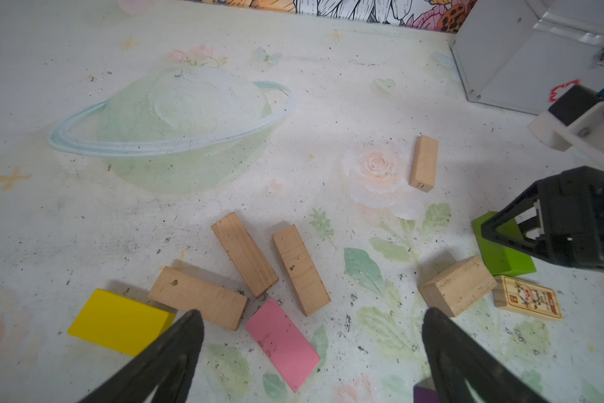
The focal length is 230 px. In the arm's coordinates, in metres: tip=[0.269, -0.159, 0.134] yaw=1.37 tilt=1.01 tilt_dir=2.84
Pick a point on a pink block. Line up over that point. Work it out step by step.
Pink block: at (282, 344)
Where the gripper would land: (292, 331)
Error right in the picture ≈ -0.007 m
Error up in the picture ≈ -0.007 m
Picture right, in the arm's axes = (cos(yaw), sin(yaw)) = (cos(1.37), sin(1.37)) = (0.199, 0.980)
Picture up, in the arm's axes = (-sin(yaw), cos(yaw)) = (-0.980, 0.199)
Move = error right × picture right + error up × picture up = -0.007 × (0.199, 0.980) + (-0.007) × (-0.980, 0.199) = (0.005, -0.008) m
Goal = tip + move = (0.269, -0.159) + (0.005, -0.008) = (0.274, -0.167) m
Length of the move = √(0.005² + (-0.008)²) = 0.009 m
Lined up to begin with (within 0.02 m)? 0.009 < 0.02, so yes
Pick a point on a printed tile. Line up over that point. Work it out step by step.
Printed tile: at (528, 296)
Where the gripper would land: (292, 331)
Error right in the picture ≈ 0.238 m
Error up in the picture ≈ 0.027 m
Picture right, in the arm's axes = (cos(yaw), sin(yaw)) = (cos(1.37), sin(1.37)) = (0.199, 0.980)
Picture up, in the arm's axes = (-sin(yaw), cos(yaw)) = (-0.980, 0.199)
Move = error right × picture right + error up × picture up = 0.238 × (0.199, 0.980) + 0.027 × (-0.980, 0.199) = (0.021, 0.239) m
Goal = tip + move = (0.269, -0.159) + (0.021, 0.239) = (0.290, 0.080) m
Length of the move = √(0.021² + 0.239²) = 0.240 m
Lined up to begin with (within 0.02 m)? 0.240 ≥ 0.02, so no
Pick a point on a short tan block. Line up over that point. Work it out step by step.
Short tan block: at (457, 284)
Where the gripper would land: (292, 331)
Error right in the picture ≈ 0.150 m
Error up in the picture ≈ 0.035 m
Picture right, in the arm's axes = (cos(yaw), sin(yaw)) = (cos(1.37), sin(1.37)) = (0.199, 0.980)
Picture up, in the arm's axes = (-sin(yaw), cos(yaw)) = (-0.980, 0.199)
Move = error right × picture right + error up × picture up = 0.150 × (0.199, 0.980) + 0.035 × (-0.980, 0.199) = (-0.004, 0.154) m
Goal = tip + move = (0.269, -0.159) + (-0.004, 0.154) = (0.265, -0.005) m
Length of the move = √((-0.004)² + 0.154²) = 0.154 m
Lined up to begin with (within 0.02 m)? 0.154 ≥ 0.02, so no
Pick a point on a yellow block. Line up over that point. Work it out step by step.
Yellow block: at (118, 323)
Where the gripper would land: (292, 331)
Error right in the picture ≈ -0.131 m
Error up in the picture ≈ 0.006 m
Picture right, in the arm's axes = (cos(yaw), sin(yaw)) = (cos(1.37), sin(1.37)) = (0.199, 0.980)
Picture up, in the arm's axes = (-sin(yaw), cos(yaw)) = (-0.980, 0.199)
Move = error right × picture right + error up × picture up = -0.131 × (0.199, 0.980) + 0.006 × (-0.980, 0.199) = (-0.032, -0.127) m
Goal = tip + move = (0.269, -0.159) + (-0.032, -0.127) = (0.237, -0.286) m
Length of the move = √((-0.032)² + (-0.127)²) = 0.131 m
Lined up to begin with (within 0.02 m)? 0.131 ≥ 0.02, so no
